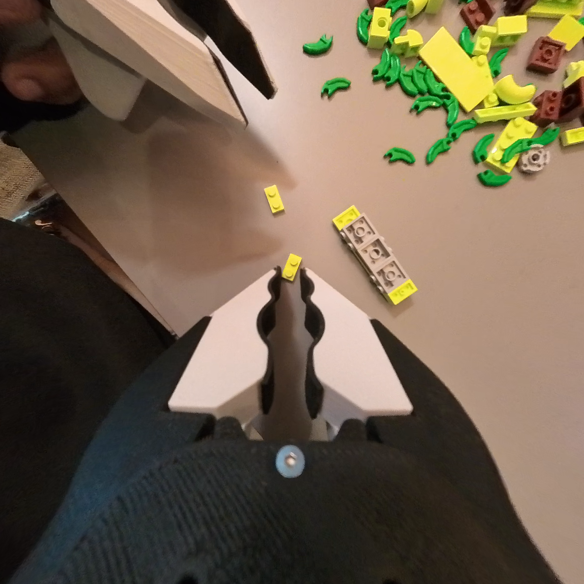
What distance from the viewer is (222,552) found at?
39 millimetres

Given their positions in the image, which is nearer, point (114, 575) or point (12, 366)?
point (114, 575)

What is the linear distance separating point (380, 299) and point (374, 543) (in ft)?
0.43

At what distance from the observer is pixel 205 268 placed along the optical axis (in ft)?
0.53

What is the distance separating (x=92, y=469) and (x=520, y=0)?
0.941 feet

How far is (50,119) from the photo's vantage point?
0.526 feet

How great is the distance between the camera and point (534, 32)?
15.1 cm

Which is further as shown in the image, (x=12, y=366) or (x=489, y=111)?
(x=489, y=111)

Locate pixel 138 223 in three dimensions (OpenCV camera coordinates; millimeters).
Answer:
(-102, -45, 162)

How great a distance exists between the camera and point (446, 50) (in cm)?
14.7

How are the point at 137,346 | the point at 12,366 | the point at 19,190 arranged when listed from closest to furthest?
the point at 12,366 < the point at 137,346 < the point at 19,190

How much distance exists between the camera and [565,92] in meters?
0.14

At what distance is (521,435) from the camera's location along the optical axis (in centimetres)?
15.6

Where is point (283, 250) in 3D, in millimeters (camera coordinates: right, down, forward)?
(-5, -27, 160)

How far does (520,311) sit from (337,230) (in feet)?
0.42

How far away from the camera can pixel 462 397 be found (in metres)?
0.16

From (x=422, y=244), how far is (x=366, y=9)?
148mm
